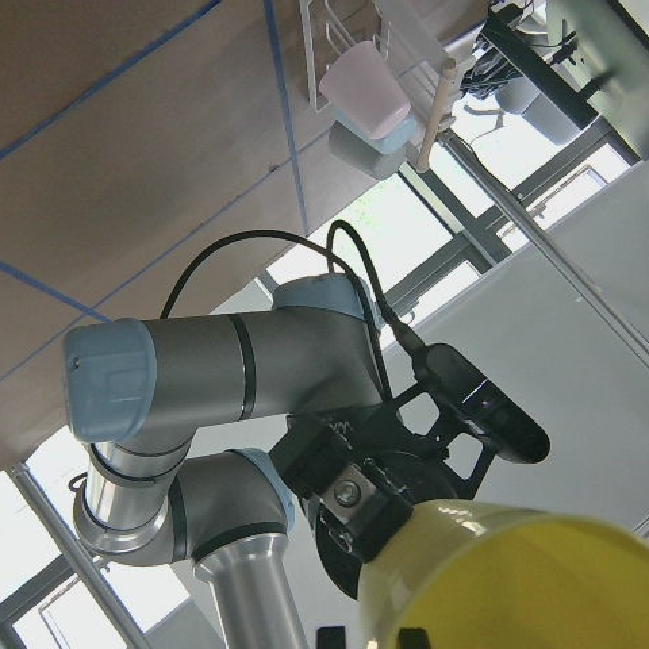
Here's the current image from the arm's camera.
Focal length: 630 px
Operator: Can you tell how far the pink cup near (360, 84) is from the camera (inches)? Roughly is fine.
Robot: I'd say 26in.
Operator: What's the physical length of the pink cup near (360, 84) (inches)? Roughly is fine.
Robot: Estimated 4in.
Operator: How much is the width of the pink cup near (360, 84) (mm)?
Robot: I'd say 63mm.
